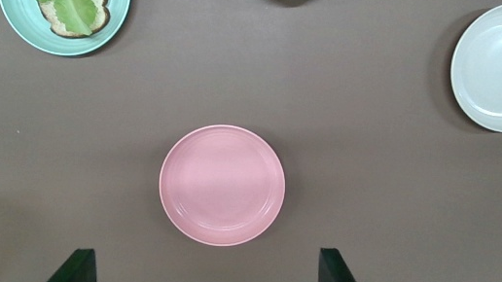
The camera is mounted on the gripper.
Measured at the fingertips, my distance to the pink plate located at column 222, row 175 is 44.8 cm.
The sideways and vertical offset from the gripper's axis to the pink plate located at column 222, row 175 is 0.7 cm left and 7.6 cm down.
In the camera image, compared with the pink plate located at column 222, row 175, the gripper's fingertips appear lower.
